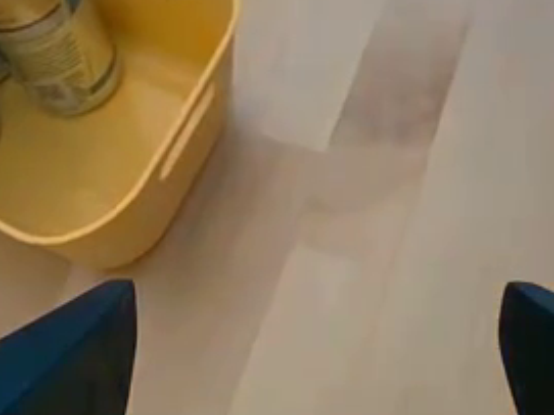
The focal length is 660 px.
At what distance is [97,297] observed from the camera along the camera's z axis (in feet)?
0.319

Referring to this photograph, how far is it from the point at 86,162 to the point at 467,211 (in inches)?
7.39

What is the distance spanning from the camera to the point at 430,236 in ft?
1.016

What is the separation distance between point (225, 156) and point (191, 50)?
0.057 m

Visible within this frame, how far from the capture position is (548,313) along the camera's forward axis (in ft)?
0.302

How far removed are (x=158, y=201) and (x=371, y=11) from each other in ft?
0.549

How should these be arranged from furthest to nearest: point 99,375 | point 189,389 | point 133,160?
point 133,160, point 189,389, point 99,375

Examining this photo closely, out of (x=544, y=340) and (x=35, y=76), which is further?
(x=35, y=76)

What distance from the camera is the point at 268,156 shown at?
33.0 centimetres

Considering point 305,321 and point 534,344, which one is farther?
point 305,321

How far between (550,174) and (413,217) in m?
0.068

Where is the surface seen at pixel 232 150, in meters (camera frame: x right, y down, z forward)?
(-0.023, -0.029, 0.333)

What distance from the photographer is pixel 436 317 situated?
11.61 inches

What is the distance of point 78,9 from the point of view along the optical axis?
29.1cm

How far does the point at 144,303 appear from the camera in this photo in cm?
30.4

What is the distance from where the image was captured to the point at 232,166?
32.9cm

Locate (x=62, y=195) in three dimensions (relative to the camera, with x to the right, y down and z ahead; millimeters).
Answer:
(-108, -6, 325)
